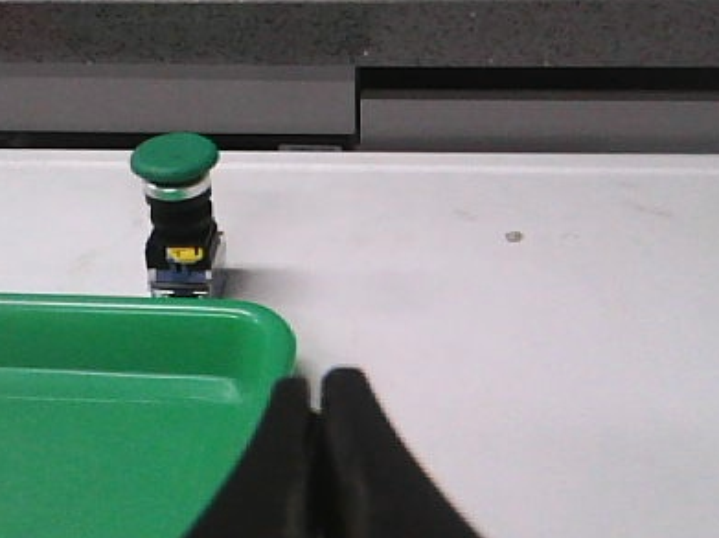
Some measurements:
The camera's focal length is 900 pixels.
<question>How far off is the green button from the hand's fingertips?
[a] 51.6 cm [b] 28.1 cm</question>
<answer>b</answer>
